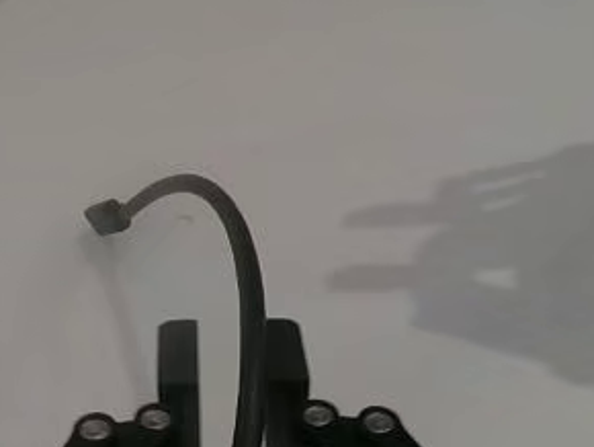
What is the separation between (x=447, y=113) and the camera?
31.5 cm

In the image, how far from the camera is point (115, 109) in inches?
14.90

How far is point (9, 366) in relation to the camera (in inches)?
10.35

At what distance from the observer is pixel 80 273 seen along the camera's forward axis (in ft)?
0.957

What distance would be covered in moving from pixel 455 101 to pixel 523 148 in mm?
40

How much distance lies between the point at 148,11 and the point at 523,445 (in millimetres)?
335

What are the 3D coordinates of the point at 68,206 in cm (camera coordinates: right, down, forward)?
(-9.5, -0.7, 32.8)

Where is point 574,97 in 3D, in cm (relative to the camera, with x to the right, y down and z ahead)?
(10.0, -4.5, 30.8)

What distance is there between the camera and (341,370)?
232 mm

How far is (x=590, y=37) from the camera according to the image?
0.338 m

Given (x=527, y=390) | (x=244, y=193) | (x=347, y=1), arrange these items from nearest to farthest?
1. (x=527, y=390)
2. (x=244, y=193)
3. (x=347, y=1)

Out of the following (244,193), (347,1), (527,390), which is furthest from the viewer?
(347,1)

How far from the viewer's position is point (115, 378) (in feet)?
0.817

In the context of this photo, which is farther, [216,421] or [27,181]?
[27,181]

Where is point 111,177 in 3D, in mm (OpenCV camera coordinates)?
(-79, -19, 338)

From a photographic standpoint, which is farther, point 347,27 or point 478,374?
point 347,27

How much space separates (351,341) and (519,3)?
203 millimetres

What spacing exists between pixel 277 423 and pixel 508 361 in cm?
9.4

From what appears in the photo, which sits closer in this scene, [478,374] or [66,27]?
[478,374]

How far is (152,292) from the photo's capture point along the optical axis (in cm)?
27.6

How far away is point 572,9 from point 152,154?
188 millimetres

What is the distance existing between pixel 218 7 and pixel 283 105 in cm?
11.8

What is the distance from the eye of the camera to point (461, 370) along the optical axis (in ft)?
0.736
